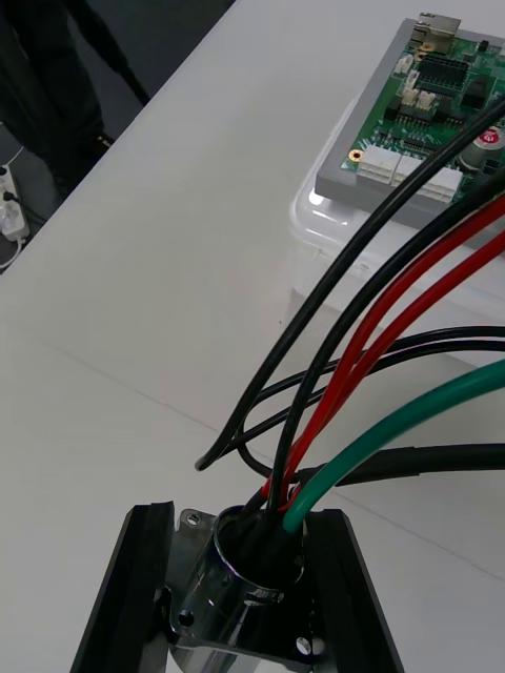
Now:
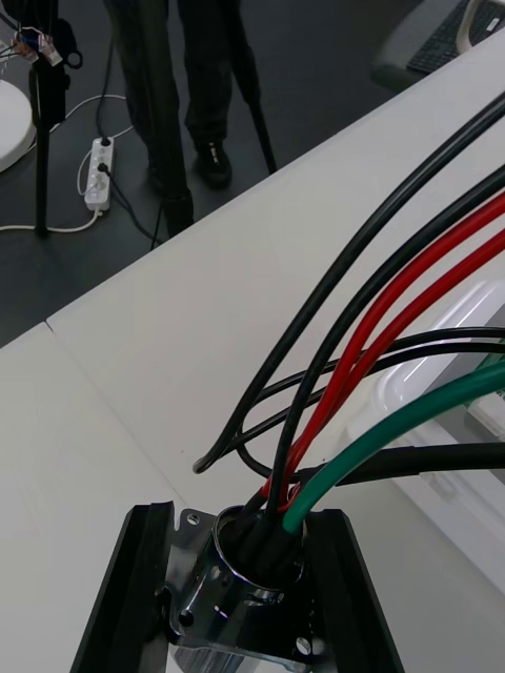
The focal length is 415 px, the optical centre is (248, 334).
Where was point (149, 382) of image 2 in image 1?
[96, 320]
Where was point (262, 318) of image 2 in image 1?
[182, 228]
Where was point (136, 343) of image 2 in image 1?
[71, 293]
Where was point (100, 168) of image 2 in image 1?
[6, 198]
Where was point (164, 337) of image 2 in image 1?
[96, 277]
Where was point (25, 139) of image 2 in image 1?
out of view
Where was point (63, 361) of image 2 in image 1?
[7, 333]
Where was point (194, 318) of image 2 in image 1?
[118, 251]
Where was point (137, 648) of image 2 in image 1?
on the gripper
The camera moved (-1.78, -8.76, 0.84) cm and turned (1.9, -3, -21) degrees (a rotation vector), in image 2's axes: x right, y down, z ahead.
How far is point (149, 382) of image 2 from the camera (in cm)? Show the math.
Same point in image 1: (96, 320)
Lens distortion: small
Without the rotation = (96, 320) rotated by (-1.9, 3, 21) degrees = (132, 285)
Disparity in y = 285 - 382 = -97 px
Pixels from centre = 285 - 334 = -49 px
Depth = (focal length * move down - pixels from centre * move ahead) / disparity = (415 * (-8.76) - (-49) * 0.84) / (-97) = (-3635.4 - (-41.16)) / (-97) = -3594.24 / (-97) = 37.1 cm
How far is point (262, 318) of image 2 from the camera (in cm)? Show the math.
Same point in image 1: (182, 228)
Lens distortion: small
Without the rotation = (182, 228) rotated by (-1.9, 3, 21) degrees = (243, 230)
Disparity in y = 230 - 318 = -88 px
Pixels from centre = 230 - 334 = -104 px
Depth = (focal length * move down - pixels from centre * move ahead) / disparity = (415 * (-8.76) - (-104) * 0.84) / (-88) = (-3635.4 - (-87.36)) / (-88) = -3548.04 / (-88) = 40.3 cm
